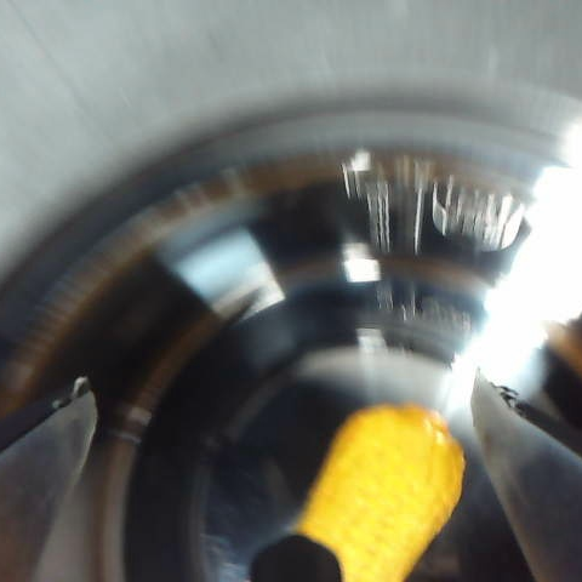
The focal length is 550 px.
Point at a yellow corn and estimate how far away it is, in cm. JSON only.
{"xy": [388, 491], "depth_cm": 16.2}
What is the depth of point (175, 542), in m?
0.213
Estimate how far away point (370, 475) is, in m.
0.164
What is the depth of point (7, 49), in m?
0.428
